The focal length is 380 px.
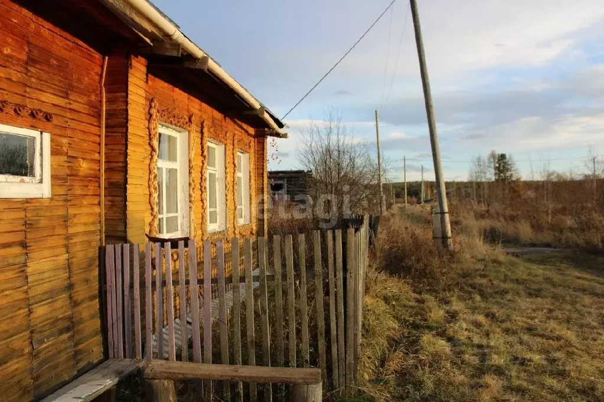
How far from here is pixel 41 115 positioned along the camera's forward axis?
10.2 ft

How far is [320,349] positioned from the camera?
3.37m

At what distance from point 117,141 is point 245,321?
2.42 meters

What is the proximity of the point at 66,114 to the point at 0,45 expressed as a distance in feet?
2.40

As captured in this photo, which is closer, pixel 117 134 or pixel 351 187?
pixel 117 134

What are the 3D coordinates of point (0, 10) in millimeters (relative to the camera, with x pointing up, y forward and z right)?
(1360, 2736, -2155)

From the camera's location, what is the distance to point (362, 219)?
27.6 ft

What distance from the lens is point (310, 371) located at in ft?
9.19

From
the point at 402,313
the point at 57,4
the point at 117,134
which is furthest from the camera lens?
the point at 402,313

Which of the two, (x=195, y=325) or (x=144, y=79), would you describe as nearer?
(x=195, y=325)

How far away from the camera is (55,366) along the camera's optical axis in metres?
3.17

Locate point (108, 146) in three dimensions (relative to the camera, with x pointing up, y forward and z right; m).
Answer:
(0.55, 3.88, -1.96)

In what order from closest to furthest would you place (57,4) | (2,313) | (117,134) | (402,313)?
(2,313) → (57,4) → (117,134) → (402,313)

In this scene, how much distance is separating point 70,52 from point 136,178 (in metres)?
1.30

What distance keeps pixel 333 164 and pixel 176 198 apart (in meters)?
6.75

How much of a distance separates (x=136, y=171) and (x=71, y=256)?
3.54 ft

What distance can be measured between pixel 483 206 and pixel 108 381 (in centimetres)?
2285

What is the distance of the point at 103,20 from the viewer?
11.2 ft

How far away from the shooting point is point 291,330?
10.9ft

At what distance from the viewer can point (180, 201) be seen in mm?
5594

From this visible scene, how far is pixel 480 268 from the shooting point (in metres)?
8.77

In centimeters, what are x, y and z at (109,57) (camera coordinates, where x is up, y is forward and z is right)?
(147, 392, -197)

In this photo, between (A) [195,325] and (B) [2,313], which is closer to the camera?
(B) [2,313]
